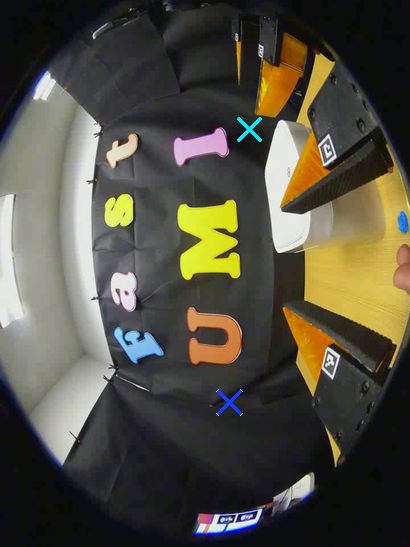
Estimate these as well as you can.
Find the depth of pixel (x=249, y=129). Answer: 63.1 cm.
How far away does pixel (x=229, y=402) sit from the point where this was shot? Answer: 72.6 cm.
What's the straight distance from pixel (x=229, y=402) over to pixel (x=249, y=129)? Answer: My estimate is 131.6 cm.
